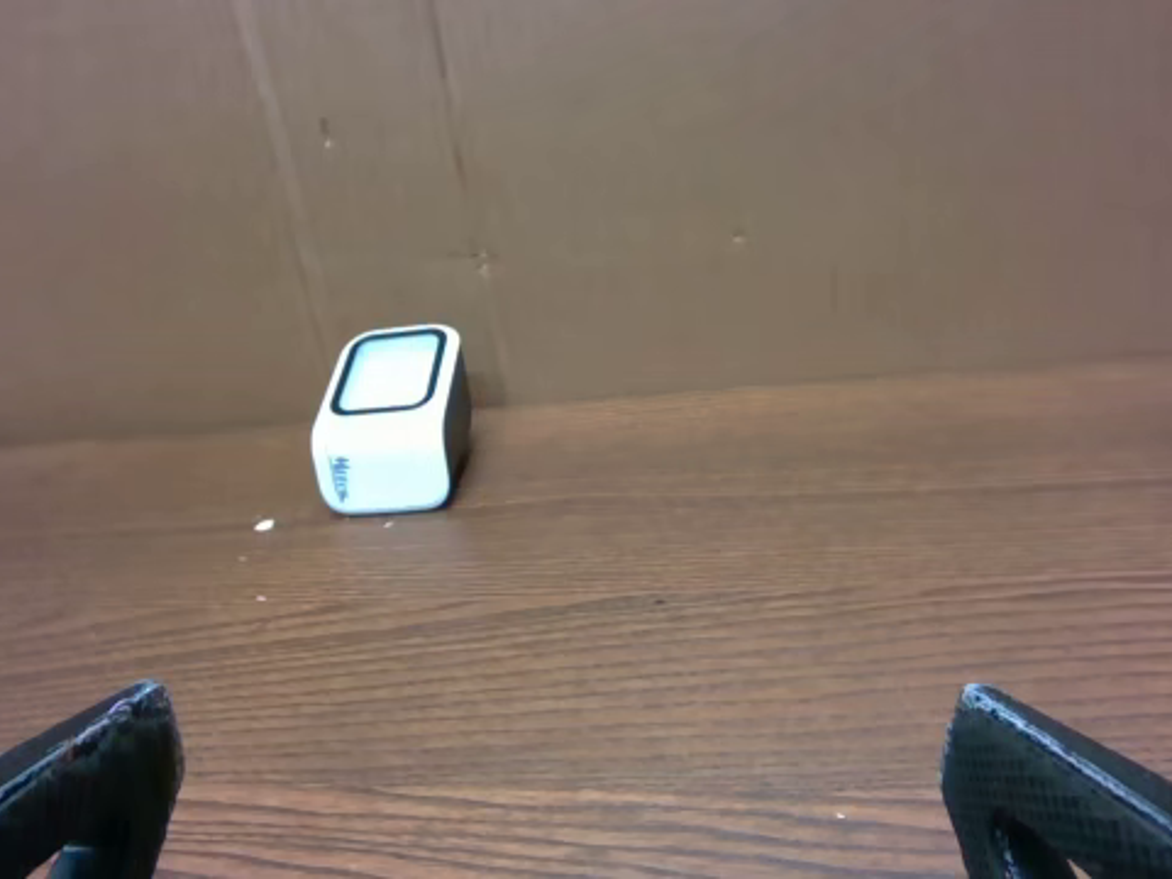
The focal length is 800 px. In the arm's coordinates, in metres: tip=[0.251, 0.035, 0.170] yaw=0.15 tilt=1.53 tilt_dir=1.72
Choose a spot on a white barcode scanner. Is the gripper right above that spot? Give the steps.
White barcode scanner: at (394, 423)
Going straight down, the gripper lands: below the picture
Offset right in the picture ≈ -0.124 m
Offset up in the picture ≈ 0.383 m
Picture right, in the arm's axes = (cos(yaw), sin(yaw)) = (cos(0.15), sin(0.15)) = (0.989, 0.149)
Picture up, in the arm's axes = (-sin(yaw), cos(yaw)) = (-0.149, 0.989)
Move = offset right × picture right + offset up × picture up = -0.124 × (0.989, 0.149) + 0.383 × (-0.149, 0.989) = (-0.180, 0.360) m
Target = tip + move = (0.251, 0.035) + (-0.180, 0.360) = (0.071, 0.395) m
Distance to move = √((-0.180)² + 0.360²) = 0.402 m
Lined up (within 0.02 m)? 0.402 ≥ 0.02, so no
